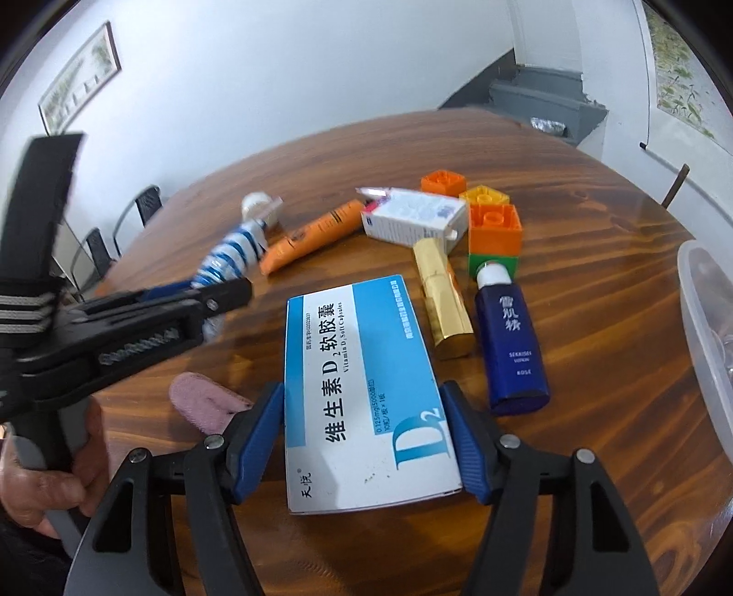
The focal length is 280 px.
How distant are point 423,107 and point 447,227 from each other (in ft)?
6.209

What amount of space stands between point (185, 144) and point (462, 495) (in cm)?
230.1

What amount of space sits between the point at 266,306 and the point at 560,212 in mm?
284

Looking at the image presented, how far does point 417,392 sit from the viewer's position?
0.351 ft

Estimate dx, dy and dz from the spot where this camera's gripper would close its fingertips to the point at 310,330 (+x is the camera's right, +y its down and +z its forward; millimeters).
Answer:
(-26, -28, 10)

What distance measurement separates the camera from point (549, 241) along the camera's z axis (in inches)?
7.37

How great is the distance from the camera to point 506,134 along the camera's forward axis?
39.7 cm

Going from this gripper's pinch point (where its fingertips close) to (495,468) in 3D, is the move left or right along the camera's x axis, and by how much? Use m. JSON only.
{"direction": "right", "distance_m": 0.038}

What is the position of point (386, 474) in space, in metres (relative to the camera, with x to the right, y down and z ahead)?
(0.009, 0.057, 0.087)

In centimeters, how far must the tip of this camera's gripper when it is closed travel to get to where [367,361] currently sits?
1.8

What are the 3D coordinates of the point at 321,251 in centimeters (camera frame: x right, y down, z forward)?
(-3.4, -5.4, 24.2)

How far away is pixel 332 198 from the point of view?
315mm

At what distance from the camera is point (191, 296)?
0.123 m

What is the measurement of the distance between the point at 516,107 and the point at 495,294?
184.6 centimetres

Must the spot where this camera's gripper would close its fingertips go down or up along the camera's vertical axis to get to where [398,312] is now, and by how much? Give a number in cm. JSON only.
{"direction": "up", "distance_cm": 3.7}

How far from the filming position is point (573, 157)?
30.1 cm

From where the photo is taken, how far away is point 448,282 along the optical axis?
152 mm

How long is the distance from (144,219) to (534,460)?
2.290 metres

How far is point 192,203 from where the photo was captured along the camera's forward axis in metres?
0.523

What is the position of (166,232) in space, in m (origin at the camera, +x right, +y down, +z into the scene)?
(-0.390, -0.162, 0.449)

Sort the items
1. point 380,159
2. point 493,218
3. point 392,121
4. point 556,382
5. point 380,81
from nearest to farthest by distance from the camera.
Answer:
point 556,382 < point 493,218 < point 380,159 < point 392,121 < point 380,81

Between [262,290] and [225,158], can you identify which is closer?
[262,290]

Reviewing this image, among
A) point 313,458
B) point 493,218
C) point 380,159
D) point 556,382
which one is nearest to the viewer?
point 313,458

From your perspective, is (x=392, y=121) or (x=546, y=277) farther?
(x=392, y=121)

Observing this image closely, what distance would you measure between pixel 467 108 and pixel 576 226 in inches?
26.00

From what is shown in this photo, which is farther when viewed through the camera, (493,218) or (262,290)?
(262,290)

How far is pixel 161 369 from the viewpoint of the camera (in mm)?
193
